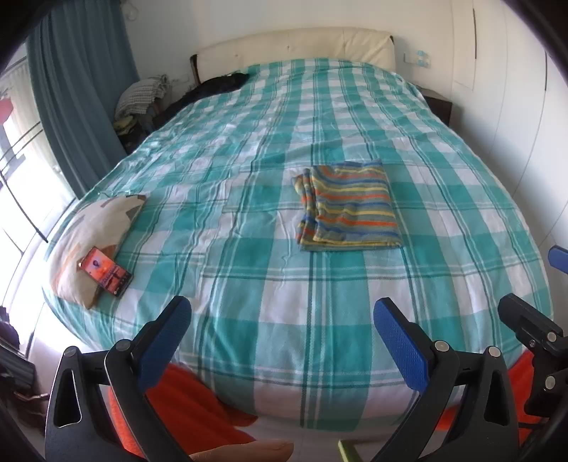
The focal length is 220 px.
Depth check: is the folded striped garment at pixel (350, 208) in front of the bed at pixel (284, 320) from the camera's point of view? Yes or no?
No
Depth check: is the cream pillow at pixel (96, 227) in front of the phone at pixel (105, 272) from the camera's point of view? Yes or no?
No
Depth check: is the spot at pixel (225, 321) in front of the spot at pixel (332, 345) from the camera's point of view? Yes or no?
No
Depth check: is the spot at pixel (358, 71) in front of the spot at pixel (197, 328) from the camera's point of view? Yes or no?
No
Depth check: is the spot at pixel (246, 399) in front of the spot at pixel (391, 230) from the camera's point of view? Yes or no?
Yes
Tell me the distance from the camera to the spot at pixel (364, 255). Answer in centimeters.
About 36.5 centimeters
